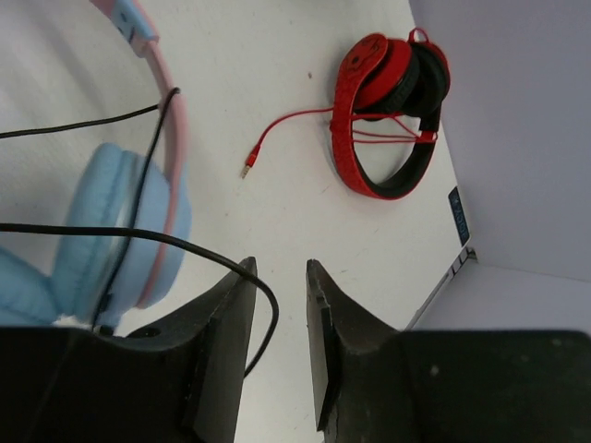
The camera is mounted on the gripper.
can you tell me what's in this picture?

a robot gripper's black fingers are over a pale surface with a red pair of headphones further back and a light blue and pink pair up close on the left, with a black cable in front.

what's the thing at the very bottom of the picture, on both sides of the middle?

black gripper fingers

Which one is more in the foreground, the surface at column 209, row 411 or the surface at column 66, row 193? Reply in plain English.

Comparing the surface at column 209, row 411 and the surface at column 66, row 193, the smaller distance from the camera belongs to the surface at column 209, row 411.

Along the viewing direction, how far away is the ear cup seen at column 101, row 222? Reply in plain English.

Judging by eye, the ear cup seen at column 101, row 222 is 15.0 cm from the camera.

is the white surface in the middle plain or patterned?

mostly plain, with a few small specks

